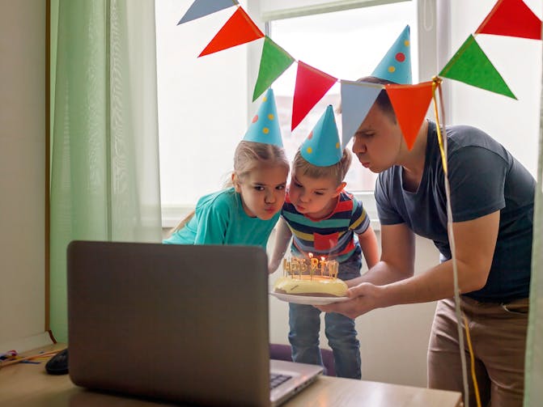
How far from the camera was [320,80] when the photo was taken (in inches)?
49.9

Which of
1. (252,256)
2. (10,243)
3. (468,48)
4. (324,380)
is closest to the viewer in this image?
(252,256)

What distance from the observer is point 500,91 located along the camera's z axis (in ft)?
3.45

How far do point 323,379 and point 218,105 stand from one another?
1.60 metres

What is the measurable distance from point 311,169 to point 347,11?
0.76 metres

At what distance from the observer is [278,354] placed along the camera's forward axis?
218 cm

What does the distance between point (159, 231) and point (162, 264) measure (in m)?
0.82

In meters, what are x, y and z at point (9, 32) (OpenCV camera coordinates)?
(-0.69, -0.45, 1.41)

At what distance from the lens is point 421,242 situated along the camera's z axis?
1.97 metres

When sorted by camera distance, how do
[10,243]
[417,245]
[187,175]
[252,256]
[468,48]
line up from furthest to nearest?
[187,175] → [417,245] → [10,243] → [468,48] → [252,256]

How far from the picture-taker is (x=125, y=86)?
1547mm

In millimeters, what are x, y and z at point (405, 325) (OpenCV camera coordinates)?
(503, 457, 2023)

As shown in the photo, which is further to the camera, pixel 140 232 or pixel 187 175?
pixel 187 175

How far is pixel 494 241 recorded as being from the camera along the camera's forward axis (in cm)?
127

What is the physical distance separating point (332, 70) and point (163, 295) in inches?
63.7

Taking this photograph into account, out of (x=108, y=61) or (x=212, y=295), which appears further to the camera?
(x=108, y=61)

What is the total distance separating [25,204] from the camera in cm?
146

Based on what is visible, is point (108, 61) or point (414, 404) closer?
point (414, 404)

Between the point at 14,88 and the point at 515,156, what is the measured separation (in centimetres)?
158

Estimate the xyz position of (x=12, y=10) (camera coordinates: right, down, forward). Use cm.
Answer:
(-69, -51, 143)

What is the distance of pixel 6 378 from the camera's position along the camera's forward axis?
100cm

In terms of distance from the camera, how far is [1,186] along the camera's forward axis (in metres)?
1.38

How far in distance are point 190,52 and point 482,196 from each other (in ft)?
4.85
